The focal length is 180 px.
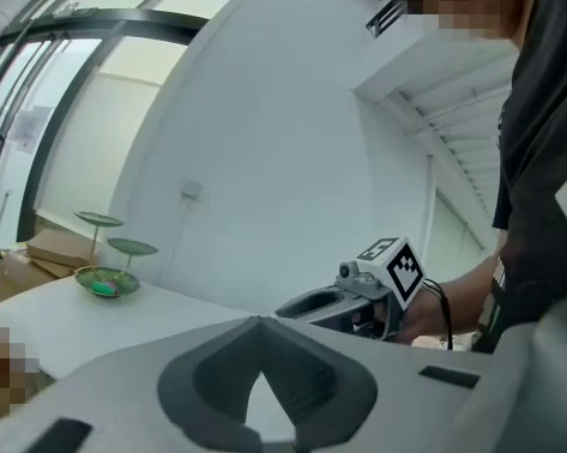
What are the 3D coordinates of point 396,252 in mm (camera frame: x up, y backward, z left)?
(-30, -198, -133)

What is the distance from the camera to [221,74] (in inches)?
33.04

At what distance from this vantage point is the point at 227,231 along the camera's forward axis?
0.89m

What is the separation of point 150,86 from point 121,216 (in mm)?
1099

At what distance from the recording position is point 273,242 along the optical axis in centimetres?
99.0

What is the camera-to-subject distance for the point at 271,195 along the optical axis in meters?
0.98

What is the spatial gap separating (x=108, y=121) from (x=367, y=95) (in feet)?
6.53

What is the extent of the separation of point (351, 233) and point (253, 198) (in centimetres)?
69.7

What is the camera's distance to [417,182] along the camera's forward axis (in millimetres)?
1537

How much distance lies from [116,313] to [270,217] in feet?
2.63

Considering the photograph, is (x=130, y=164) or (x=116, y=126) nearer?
(x=130, y=164)

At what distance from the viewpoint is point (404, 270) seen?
0.638ft

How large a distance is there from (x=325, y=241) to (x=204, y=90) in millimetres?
1144

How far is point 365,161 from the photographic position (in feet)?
4.07

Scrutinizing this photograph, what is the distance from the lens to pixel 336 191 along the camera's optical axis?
114.0 cm

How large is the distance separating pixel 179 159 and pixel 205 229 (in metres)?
0.38

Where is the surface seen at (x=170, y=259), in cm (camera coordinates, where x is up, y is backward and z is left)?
(-16.8, -78.8, 55.8)

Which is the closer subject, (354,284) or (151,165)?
(354,284)

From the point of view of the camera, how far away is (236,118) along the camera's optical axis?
0.89 m

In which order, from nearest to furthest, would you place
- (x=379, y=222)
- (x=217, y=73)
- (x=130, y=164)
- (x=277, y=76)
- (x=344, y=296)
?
(x=344, y=296) → (x=130, y=164) → (x=217, y=73) → (x=277, y=76) → (x=379, y=222)

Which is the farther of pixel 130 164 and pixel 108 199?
pixel 108 199

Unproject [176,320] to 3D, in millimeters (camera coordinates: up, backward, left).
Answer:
(-326, -510, 356)

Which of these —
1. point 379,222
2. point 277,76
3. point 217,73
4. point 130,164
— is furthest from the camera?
point 379,222
